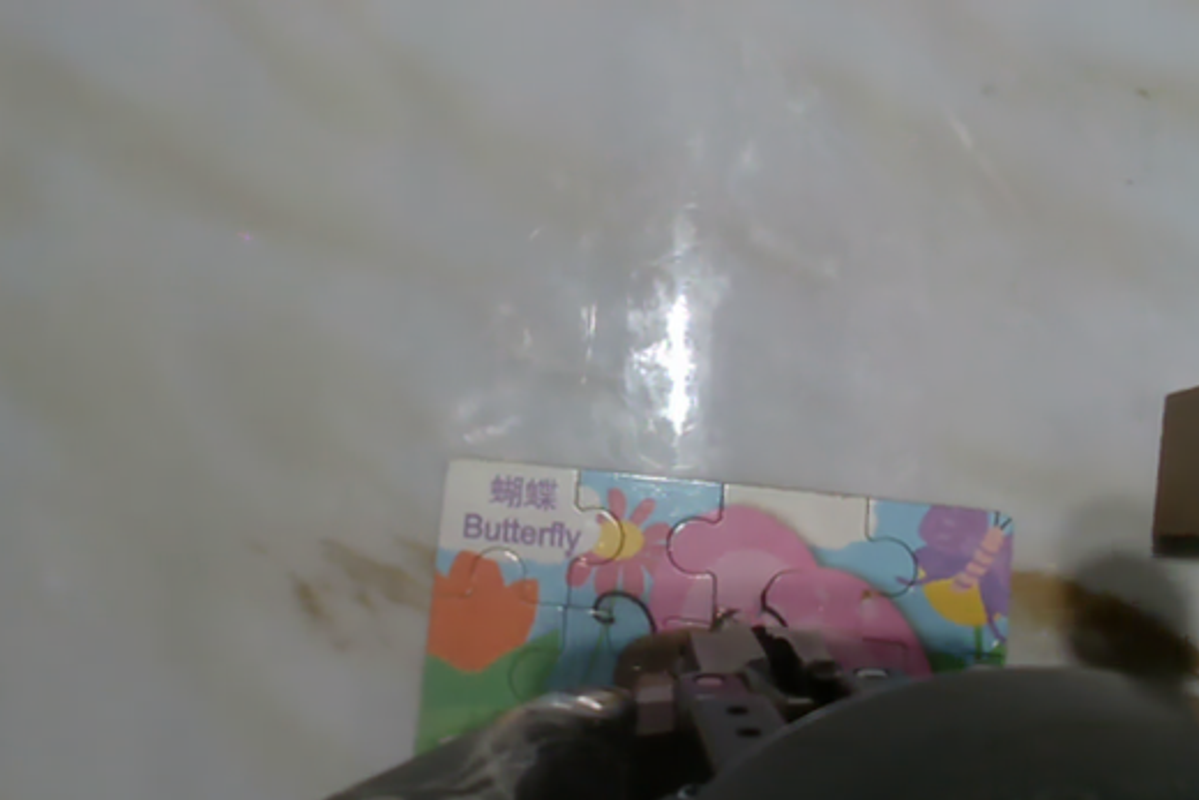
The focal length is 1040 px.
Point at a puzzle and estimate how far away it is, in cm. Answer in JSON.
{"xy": [591, 556], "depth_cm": 22.4}
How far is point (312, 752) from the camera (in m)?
0.225
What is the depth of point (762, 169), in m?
0.231
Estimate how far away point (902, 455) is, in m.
0.224
